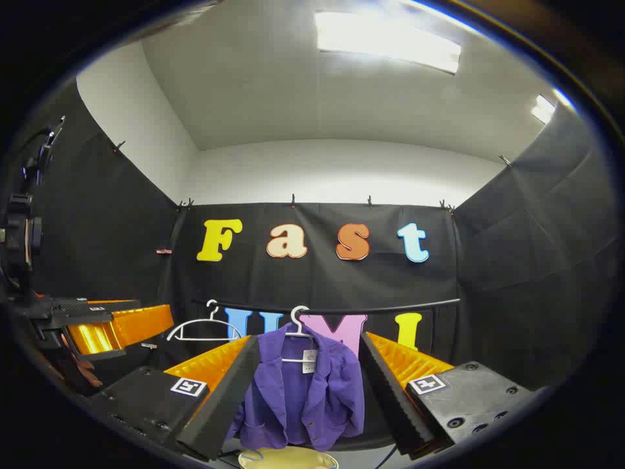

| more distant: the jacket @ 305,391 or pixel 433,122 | pixel 433,122 |
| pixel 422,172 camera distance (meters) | 1.80 |
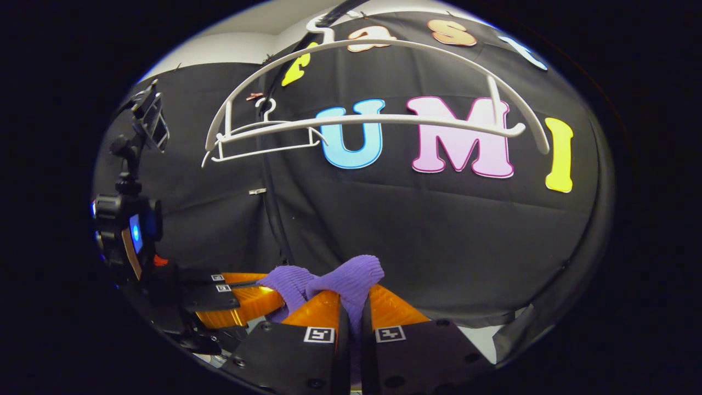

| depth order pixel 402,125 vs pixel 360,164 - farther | pixel 360,164 |
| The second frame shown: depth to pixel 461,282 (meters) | 0.53 |
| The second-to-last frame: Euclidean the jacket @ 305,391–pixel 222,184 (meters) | 2.00 |
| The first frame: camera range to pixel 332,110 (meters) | 1.73 |
